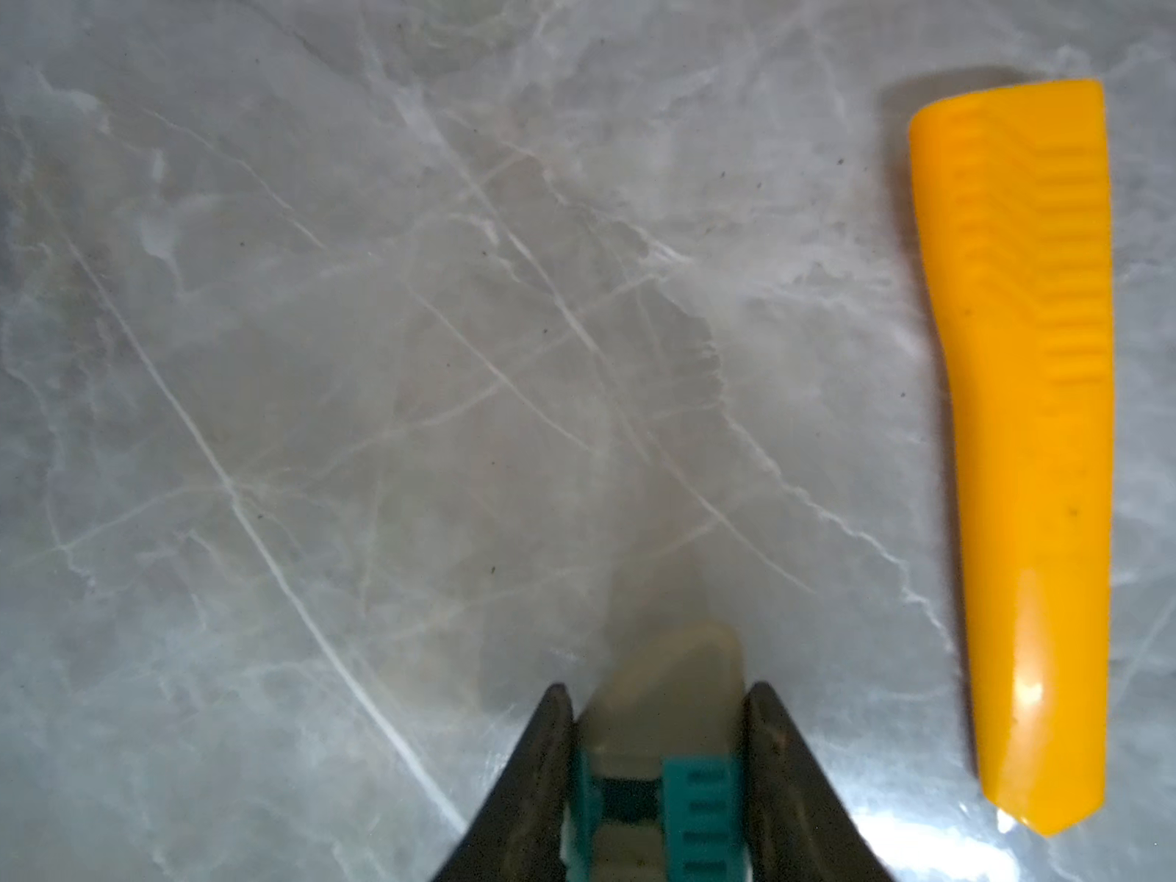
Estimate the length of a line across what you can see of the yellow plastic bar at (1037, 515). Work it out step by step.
True size ~ 13.9 cm
Edges: (1004, 88), (1062, 829)
Size in pixels = sqrt((1062 - 1004)**2 + (829 - 88)**2) = 743 px
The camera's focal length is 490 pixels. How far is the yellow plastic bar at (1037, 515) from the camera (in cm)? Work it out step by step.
Distance = focal length * true size / size in pixels = 490 * 13.9 / 743 = 9.2 cm
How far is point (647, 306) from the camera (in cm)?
11.6
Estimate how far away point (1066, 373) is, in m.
0.10
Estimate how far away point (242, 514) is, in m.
0.12
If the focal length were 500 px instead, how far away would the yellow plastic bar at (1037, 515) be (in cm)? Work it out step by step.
Distance = focal length * true size / size in pixels = 500 * 13.9 / 743 = 9.4 cm
